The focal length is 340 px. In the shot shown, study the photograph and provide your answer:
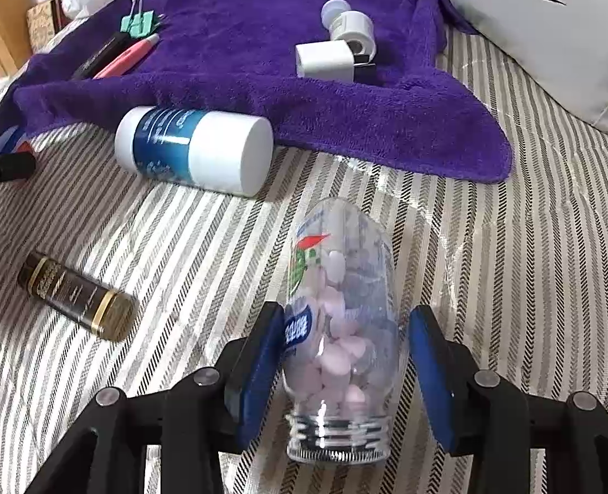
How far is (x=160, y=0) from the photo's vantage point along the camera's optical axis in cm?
27.5

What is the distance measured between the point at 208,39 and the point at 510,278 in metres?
0.268

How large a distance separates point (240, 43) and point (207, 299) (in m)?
0.195

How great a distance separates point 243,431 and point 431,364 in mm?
51

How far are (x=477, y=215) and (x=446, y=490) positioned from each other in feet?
0.389

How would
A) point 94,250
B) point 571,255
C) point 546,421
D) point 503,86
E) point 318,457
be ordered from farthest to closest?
1. point 503,86
2. point 94,250
3. point 571,255
4. point 318,457
5. point 546,421

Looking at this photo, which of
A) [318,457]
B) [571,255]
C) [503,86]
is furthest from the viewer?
[503,86]

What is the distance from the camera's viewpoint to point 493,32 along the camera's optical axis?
19.6 cm

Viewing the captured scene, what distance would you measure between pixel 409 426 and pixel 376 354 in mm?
39

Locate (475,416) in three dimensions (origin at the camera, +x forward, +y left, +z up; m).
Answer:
(0.063, -0.038, -0.039)

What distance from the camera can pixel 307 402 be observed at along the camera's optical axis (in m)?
0.087

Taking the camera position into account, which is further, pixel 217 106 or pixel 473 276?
pixel 217 106

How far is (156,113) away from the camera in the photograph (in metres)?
0.144

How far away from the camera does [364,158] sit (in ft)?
0.521

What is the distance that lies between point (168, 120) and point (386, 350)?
0.131 m

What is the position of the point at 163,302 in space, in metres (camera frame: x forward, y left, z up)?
(0.136, 0.060, -0.024)

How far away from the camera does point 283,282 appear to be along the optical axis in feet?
0.446

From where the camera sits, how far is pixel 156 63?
0.731ft

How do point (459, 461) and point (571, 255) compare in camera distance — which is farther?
point (571, 255)

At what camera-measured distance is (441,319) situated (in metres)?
0.122

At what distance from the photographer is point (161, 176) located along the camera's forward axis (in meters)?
0.150

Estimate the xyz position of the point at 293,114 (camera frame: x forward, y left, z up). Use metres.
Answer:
(0.150, 0.006, 0.061)

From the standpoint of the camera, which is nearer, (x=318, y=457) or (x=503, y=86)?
(x=318, y=457)
